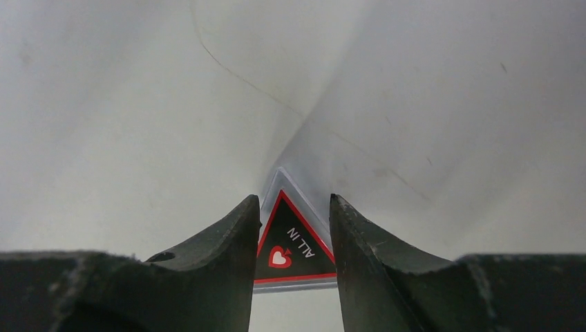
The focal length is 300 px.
> Find the distance between point (59, 95) and the camera. In centimetres, please. Format: JSON
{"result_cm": 16.4}
> For this image, is the camera closer to point (225, 268) or not, when compared with point (120, 169)? Format: JSON
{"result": true}
> Range to point (560, 211) (centimetres)? Format: JSON
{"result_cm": 13.7}
> I'd like the distance from the camera to point (428, 238). In centimetres, please. Format: JSON
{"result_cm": 14.5}
> How far are point (225, 268) and point (490, 139) from each other (centimetres)? Format: JSON
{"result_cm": 13.3}
> Tell me the distance from the viewpoint to point (490, 139). In centimetres, please. Format: JSON
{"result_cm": 13.9}
